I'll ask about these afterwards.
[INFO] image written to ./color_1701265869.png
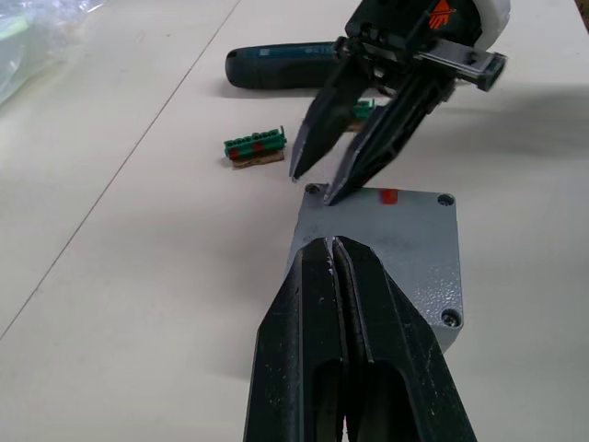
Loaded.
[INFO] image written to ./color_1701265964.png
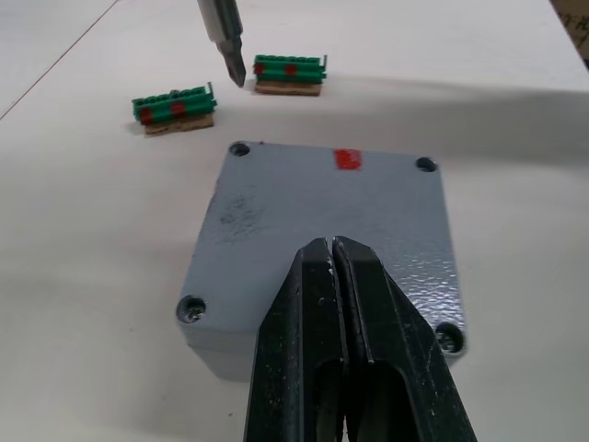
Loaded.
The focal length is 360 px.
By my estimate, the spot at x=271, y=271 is 4.2 inches from the camera.
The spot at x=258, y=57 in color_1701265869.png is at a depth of 13.1 inches.
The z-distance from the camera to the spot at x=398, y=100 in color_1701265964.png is 9.7 inches.
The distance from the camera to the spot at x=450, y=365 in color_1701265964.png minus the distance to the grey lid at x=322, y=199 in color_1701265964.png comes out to -0.8 inches.
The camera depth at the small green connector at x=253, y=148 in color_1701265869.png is 11.3 inches.
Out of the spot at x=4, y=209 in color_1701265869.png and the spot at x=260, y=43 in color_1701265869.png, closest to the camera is the spot at x=4, y=209 in color_1701265869.png.
